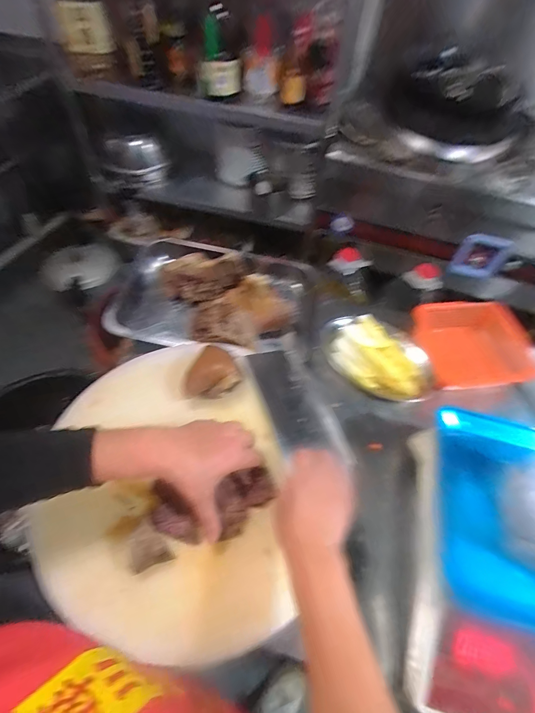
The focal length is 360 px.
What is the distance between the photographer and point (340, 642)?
288 mm

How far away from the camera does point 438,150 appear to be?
1.313 m

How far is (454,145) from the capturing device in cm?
136.0

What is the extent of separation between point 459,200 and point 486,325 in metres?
0.762

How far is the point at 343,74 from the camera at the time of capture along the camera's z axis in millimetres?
1342

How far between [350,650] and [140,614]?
209 mm

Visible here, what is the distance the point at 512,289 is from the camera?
135.0 centimetres

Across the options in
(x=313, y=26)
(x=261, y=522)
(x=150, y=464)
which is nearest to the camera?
(x=150, y=464)

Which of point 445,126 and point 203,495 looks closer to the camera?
point 203,495

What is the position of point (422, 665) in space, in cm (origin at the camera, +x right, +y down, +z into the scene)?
(16.5, 32.8, 38.2)

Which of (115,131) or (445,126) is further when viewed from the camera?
(115,131)

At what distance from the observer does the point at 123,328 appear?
1.992 feet

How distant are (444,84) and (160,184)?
3.793 feet

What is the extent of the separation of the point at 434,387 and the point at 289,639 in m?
0.446

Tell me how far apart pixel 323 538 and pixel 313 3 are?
139.4 cm

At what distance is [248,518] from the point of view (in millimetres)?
421

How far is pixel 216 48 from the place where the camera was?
1176 millimetres

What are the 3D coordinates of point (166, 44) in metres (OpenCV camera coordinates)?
(-0.327, -1.009, 1.161)

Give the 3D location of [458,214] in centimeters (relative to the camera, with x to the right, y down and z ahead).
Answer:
(67.1, -50.0, 126.3)

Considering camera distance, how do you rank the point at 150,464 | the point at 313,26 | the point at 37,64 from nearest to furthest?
the point at 150,464 < the point at 313,26 < the point at 37,64

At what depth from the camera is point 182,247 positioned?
0.751 m

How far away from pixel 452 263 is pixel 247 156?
0.898m

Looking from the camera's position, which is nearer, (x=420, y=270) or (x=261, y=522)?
(x=261, y=522)
